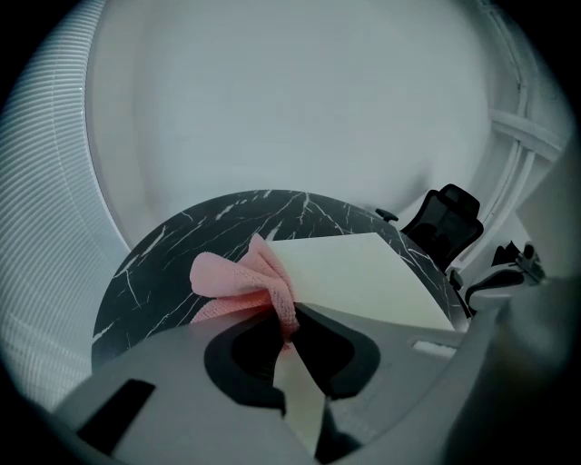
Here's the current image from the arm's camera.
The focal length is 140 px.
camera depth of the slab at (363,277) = 16.2 cm
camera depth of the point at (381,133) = 57.8 cm
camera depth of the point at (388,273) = 17.3 cm
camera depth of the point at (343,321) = 6.8 cm
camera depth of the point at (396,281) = 16.3 cm
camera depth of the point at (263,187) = 72.5 cm
